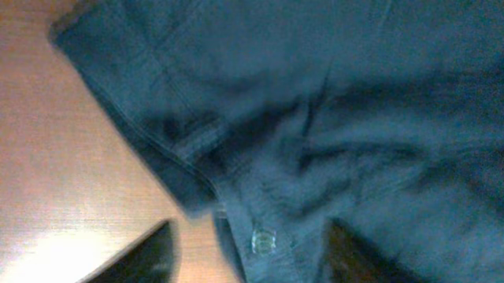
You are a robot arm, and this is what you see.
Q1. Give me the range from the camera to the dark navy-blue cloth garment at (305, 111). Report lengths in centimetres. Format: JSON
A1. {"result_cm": 22.1}

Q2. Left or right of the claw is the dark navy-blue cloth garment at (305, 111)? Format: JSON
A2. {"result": "right"}

